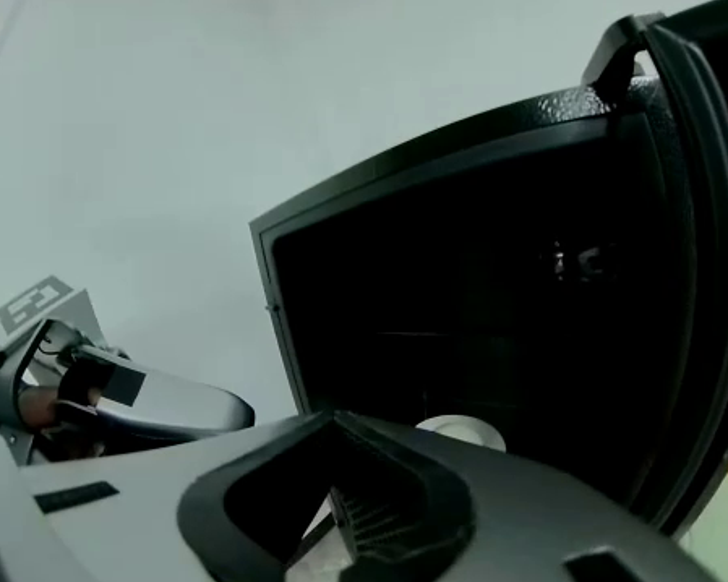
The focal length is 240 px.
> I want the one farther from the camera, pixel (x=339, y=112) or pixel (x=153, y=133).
pixel (x=339, y=112)
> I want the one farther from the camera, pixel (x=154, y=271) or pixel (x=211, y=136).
pixel (x=211, y=136)
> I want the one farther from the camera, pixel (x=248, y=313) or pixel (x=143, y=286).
pixel (x=248, y=313)
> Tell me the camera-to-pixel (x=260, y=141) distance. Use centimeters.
about 61.1cm
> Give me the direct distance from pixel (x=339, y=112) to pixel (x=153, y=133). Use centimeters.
about 53.4cm
